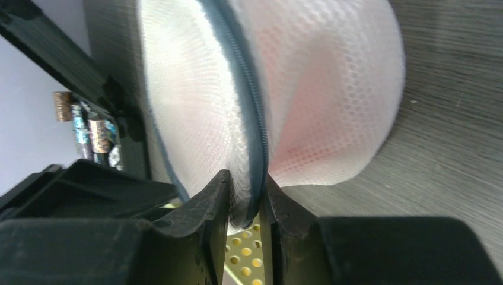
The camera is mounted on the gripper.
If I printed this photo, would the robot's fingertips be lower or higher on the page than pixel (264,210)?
higher
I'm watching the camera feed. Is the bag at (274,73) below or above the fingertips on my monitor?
above
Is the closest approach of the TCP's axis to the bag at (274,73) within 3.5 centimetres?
no
